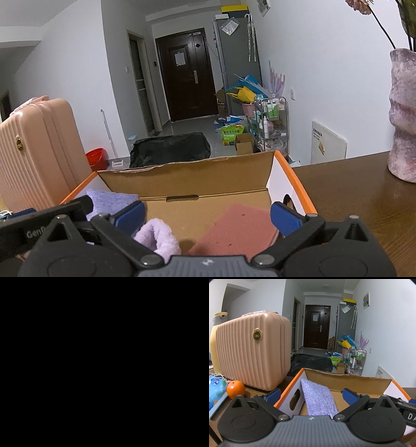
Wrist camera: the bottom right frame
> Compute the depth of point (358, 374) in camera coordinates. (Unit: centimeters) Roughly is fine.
Approximately 179 centimeters.
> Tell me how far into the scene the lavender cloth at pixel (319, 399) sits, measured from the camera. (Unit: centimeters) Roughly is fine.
Somewhere near 20 centimeters.
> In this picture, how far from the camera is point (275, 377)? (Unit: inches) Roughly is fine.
10 inches, roughly.
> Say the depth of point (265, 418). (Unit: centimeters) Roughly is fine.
Point (265, 418) sits about 5 centimeters away.
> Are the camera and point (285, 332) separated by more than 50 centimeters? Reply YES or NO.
NO
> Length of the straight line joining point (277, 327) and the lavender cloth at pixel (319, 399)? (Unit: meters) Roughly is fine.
Looks like 0.20 meters.
